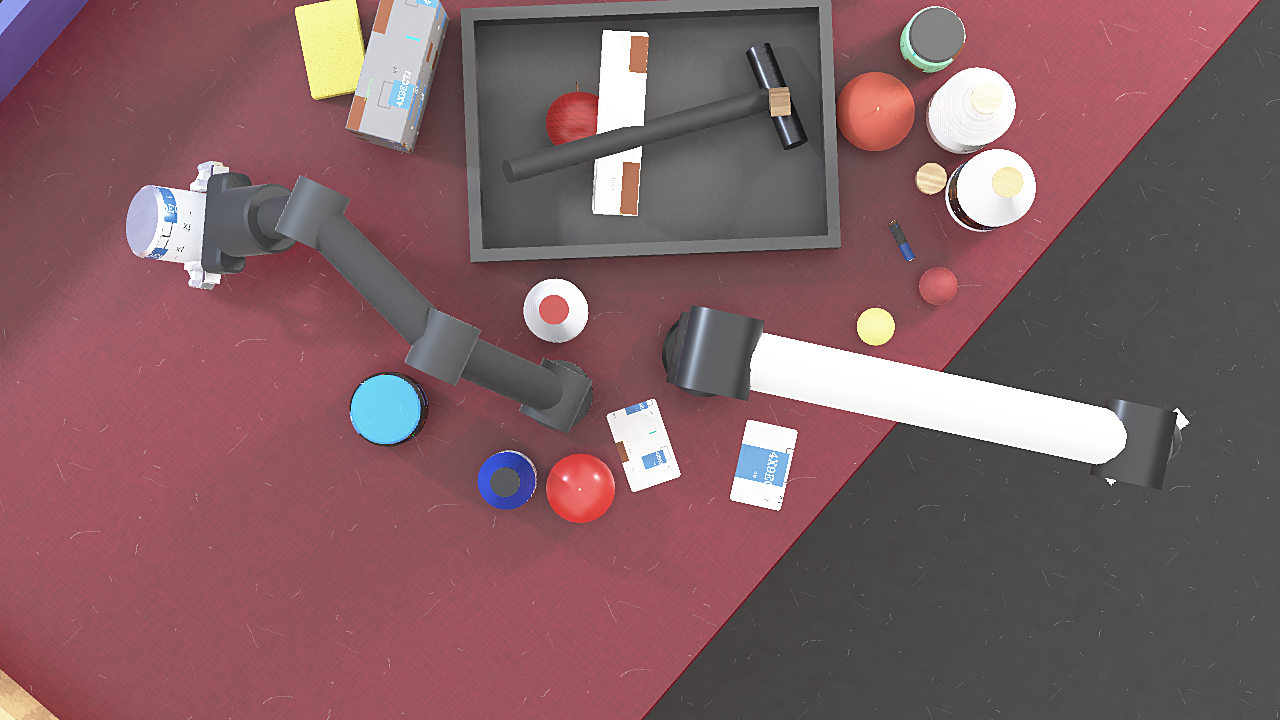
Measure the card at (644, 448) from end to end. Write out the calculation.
Real size ≈ 8.5 cm
Opposite edges: (630, 406), (656, 483)
Size in pixels = √((656 - 630)² + (483 - 406)²) = 81 px
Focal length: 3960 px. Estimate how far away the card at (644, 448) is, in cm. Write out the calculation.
Depth = focal length × real size / size in pixels = 3960 × 8.5 / 81 = 415.6 cm
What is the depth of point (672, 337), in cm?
410.3
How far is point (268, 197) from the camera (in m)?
3.918
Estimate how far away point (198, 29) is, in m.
4.138
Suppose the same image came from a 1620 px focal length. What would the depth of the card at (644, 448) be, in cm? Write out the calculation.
Depth = focal length × real size / size in pixels = 1620 × 8.5 / 81 = 170.0 cm
